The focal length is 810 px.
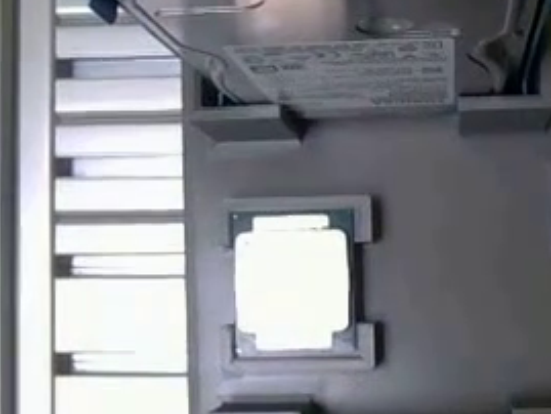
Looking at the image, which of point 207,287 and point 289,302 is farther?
point 207,287

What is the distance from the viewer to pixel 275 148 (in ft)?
1.048

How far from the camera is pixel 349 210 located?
0.981ft

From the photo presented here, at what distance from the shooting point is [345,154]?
0.313 m

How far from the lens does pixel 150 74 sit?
34.3 cm

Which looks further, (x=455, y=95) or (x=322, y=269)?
(x=322, y=269)

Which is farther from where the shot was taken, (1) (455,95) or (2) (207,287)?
(2) (207,287)

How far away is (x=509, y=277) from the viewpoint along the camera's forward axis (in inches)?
11.53

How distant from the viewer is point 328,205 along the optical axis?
0.301 meters

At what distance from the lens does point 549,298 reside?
28.9 centimetres

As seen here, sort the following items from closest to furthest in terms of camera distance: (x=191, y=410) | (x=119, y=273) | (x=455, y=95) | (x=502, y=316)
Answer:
(x=455, y=95) → (x=502, y=316) → (x=191, y=410) → (x=119, y=273)

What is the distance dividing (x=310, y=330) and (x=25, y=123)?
150mm

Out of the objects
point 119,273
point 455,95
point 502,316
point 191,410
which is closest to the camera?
point 455,95

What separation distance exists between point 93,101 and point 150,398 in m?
0.123

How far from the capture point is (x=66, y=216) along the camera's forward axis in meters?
0.346

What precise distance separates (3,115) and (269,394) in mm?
160

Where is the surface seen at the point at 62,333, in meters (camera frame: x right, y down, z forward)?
(-0.085, 0.052, 0.338)

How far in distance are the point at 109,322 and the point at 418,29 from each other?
0.615 ft

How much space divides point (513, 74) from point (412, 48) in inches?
2.01

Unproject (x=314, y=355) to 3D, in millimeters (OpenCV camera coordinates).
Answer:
(15, 55, 298)

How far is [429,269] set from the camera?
300mm

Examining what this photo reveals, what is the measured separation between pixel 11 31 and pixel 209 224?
121 millimetres

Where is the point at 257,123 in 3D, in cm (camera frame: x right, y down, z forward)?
(-0.6, -2.8, 29.1)
